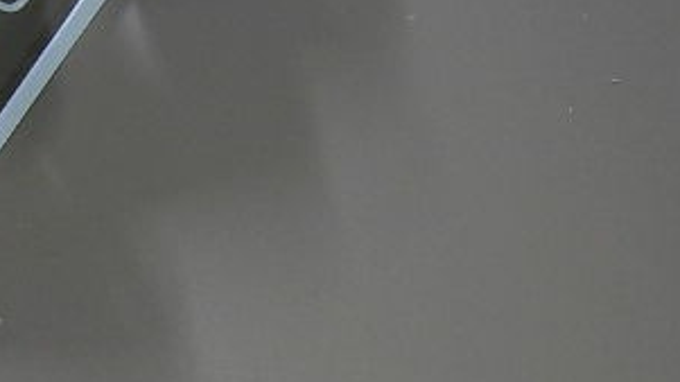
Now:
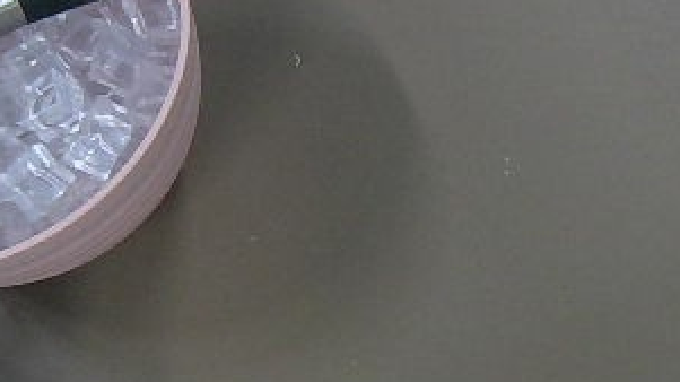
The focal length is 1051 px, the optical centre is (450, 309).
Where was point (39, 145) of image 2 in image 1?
out of view
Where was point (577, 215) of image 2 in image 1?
out of view
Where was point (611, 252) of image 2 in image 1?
out of view
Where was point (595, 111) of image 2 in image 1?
out of view
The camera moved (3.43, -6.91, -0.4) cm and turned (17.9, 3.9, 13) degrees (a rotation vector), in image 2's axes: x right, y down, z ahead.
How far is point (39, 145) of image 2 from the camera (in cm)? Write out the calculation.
In image 1: out of view, so can't triangulate
Depth by eye ~ 47.6 cm
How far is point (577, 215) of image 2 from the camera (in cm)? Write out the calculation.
In image 1: out of view, so can't triangulate
Depth by eye ~ 49.3 cm
